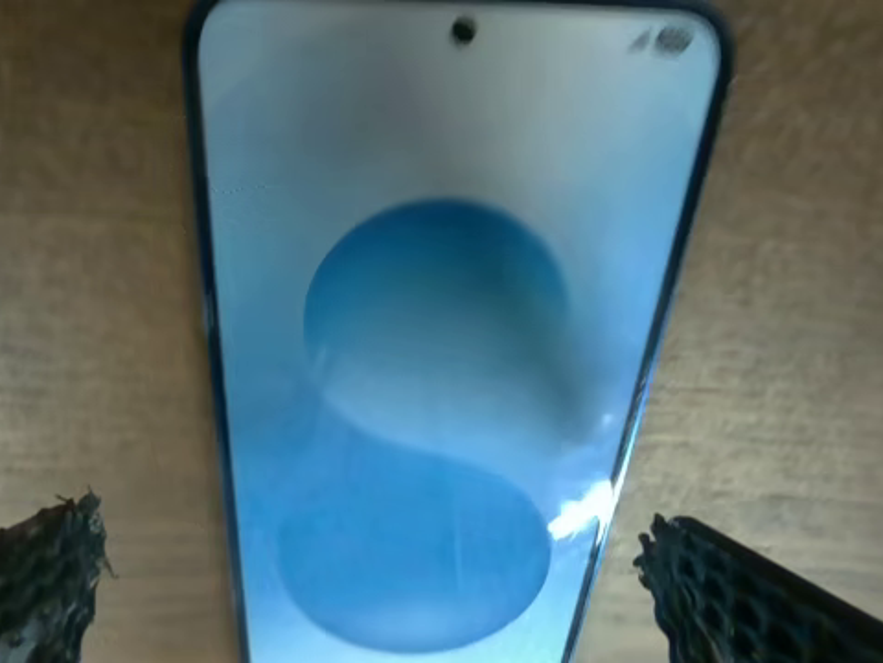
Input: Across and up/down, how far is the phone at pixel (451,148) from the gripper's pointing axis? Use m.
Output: right: 0.011, up: 0.057
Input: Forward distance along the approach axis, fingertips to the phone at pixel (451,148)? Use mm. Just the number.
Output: 27
